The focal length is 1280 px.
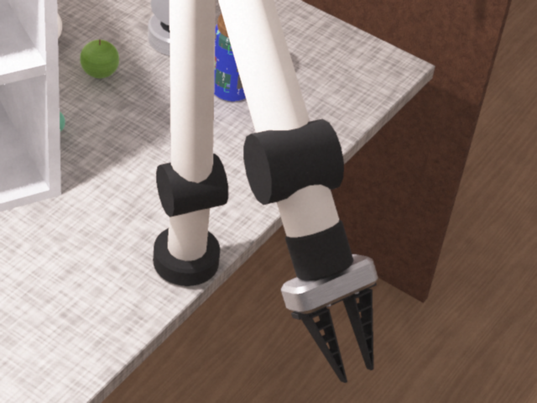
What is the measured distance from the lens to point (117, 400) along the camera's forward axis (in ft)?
8.837

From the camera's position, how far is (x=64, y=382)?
1664 mm

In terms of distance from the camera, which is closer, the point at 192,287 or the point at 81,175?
the point at 192,287

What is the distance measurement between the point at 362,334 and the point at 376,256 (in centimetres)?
167.4

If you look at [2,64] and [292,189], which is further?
[2,64]

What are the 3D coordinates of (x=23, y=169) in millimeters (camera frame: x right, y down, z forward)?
(-366, -48, 1910)

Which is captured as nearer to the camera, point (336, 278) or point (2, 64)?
point (336, 278)

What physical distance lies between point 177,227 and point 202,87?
23.2 centimetres

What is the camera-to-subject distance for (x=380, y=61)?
86.99 inches

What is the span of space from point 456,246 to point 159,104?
4.099 feet

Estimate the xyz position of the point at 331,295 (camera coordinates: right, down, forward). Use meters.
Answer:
(0.062, 0.093, 1.275)

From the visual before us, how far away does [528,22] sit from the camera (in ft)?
12.497

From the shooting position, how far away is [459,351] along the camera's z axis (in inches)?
113.46

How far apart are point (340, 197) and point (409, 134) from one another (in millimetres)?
299

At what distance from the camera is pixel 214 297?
2.923 m

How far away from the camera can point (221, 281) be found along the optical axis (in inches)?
72.60

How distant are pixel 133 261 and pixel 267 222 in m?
0.214

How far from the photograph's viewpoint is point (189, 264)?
1785 mm

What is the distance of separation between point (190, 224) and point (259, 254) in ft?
4.262

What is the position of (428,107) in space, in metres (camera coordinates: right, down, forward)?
(0.328, -0.192, 2.634)

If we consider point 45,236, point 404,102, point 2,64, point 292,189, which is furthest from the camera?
point 404,102

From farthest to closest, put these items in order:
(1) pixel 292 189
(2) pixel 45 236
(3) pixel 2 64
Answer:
1. (2) pixel 45 236
2. (3) pixel 2 64
3. (1) pixel 292 189

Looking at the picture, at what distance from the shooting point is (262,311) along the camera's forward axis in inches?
114.44
